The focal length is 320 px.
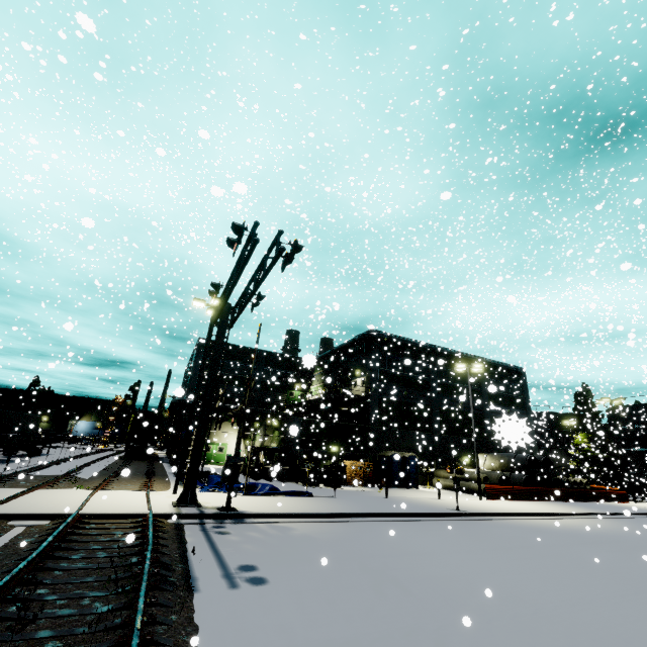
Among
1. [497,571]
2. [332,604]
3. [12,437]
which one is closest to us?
[332,604]

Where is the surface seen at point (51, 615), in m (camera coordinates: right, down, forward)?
(-4.08, 4.37, 4.84)

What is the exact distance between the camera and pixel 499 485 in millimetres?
24125

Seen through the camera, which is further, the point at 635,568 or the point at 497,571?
the point at 635,568

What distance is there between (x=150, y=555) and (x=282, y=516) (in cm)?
691

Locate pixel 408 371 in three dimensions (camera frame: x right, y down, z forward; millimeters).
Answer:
(9399, 5283, 35594)

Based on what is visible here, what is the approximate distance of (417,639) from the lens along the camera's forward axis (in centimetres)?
515

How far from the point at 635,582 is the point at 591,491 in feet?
85.3

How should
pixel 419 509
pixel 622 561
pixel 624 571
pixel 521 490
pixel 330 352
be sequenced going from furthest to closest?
pixel 330 352, pixel 521 490, pixel 419 509, pixel 622 561, pixel 624 571

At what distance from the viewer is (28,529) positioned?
9117mm

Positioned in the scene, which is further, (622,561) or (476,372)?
(476,372)

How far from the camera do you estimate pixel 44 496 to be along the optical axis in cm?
1236

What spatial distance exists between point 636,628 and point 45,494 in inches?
715

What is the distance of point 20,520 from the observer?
31.7 feet

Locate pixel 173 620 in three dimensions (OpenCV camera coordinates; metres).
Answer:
(-2.34, 4.62, 5.04)

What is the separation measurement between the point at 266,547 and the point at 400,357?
1114 inches

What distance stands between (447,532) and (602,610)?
6.78 m

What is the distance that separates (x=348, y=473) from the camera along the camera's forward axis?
90.5ft

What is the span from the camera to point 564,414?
2298 inches

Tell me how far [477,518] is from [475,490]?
41.8 feet

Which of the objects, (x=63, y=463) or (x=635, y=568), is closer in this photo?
(x=635, y=568)

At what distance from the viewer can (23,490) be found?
40.5ft

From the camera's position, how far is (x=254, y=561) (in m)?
8.05
